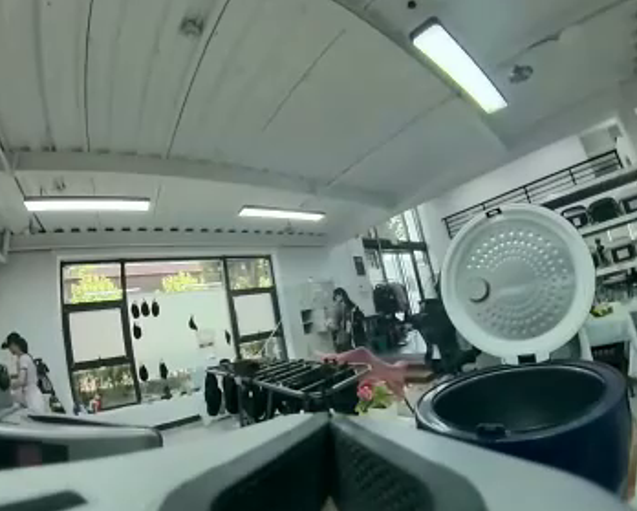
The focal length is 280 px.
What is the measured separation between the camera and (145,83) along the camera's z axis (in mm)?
1625

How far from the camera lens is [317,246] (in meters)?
5.530

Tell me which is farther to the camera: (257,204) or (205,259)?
(205,259)

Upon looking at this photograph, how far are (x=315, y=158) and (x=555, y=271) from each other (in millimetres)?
2924

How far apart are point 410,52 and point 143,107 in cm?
195.1

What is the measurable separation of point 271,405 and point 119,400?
3.504 metres

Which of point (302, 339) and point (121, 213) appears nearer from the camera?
point (121, 213)

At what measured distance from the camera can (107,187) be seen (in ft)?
8.179

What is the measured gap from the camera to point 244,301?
4700 mm

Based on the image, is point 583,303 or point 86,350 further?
point 86,350

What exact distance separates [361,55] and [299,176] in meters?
1.760

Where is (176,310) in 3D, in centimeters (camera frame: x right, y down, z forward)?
(-225.3, 83.6, 408.4)

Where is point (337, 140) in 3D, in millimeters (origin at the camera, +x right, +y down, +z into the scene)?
(190, -1195, 2774)

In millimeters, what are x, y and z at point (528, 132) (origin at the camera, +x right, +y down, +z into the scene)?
(2571, -1592, 2818)

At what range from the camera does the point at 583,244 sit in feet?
1.085

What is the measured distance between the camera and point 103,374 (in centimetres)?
321.3

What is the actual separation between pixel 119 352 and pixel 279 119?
3.799 metres

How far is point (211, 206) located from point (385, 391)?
11.346 feet

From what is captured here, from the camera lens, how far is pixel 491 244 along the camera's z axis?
0.457m

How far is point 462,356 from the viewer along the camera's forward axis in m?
2.565

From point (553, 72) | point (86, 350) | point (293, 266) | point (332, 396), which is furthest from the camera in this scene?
point (293, 266)

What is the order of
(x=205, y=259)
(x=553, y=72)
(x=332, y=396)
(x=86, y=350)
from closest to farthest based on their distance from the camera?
1. (x=332, y=396)
2. (x=553, y=72)
3. (x=86, y=350)
4. (x=205, y=259)

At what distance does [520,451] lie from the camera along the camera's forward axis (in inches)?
7.04
